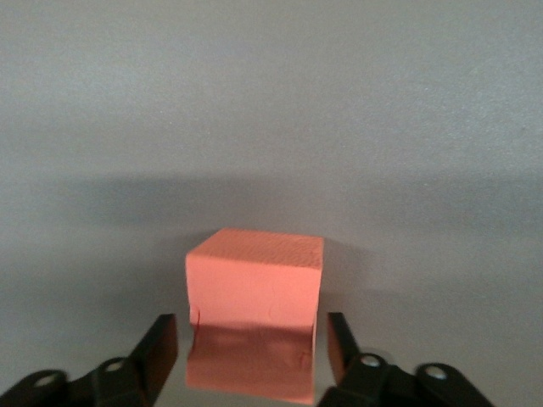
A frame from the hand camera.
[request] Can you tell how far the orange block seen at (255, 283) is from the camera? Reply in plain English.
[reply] Around 0.140 m.
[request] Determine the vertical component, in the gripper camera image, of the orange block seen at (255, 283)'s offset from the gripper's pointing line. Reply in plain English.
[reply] 0.029 m up in the wrist view.
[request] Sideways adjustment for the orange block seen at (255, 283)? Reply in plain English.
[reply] It's 0.003 m right.
